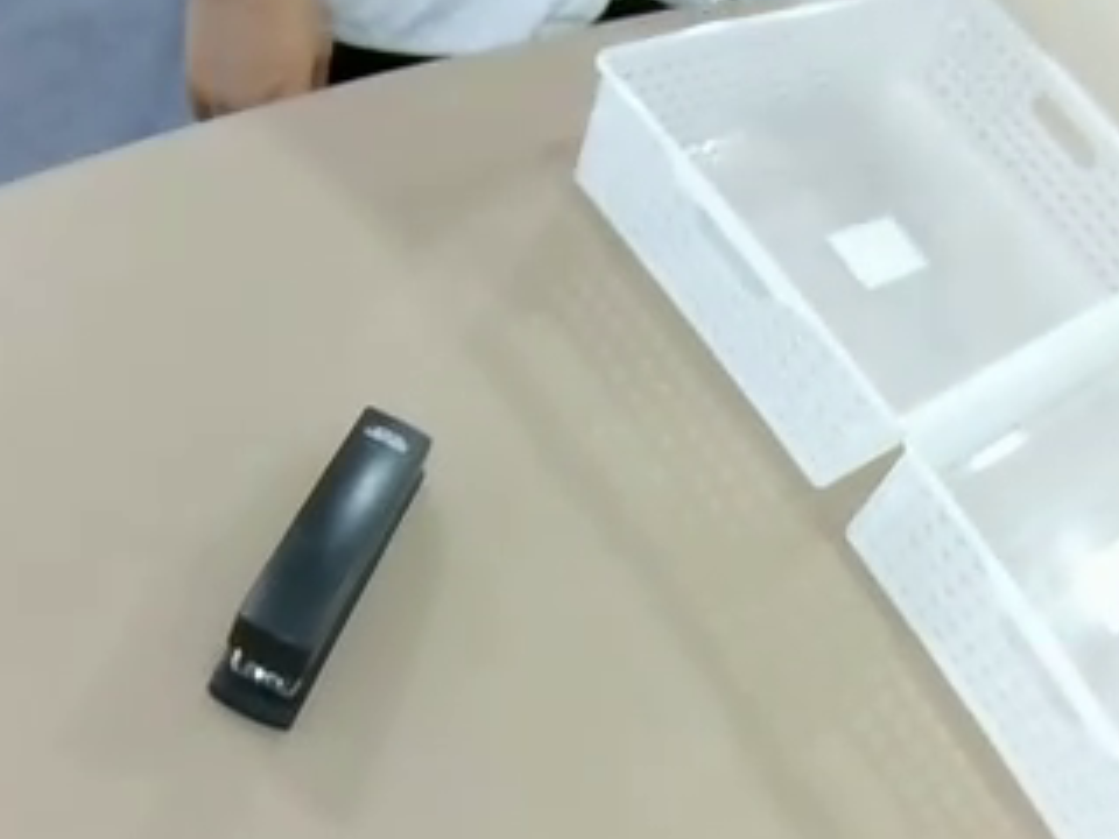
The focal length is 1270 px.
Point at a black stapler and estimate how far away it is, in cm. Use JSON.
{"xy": [298, 610], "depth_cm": 40.4}
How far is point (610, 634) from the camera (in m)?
0.489
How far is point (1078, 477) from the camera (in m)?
0.589
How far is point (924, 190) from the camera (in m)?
0.652
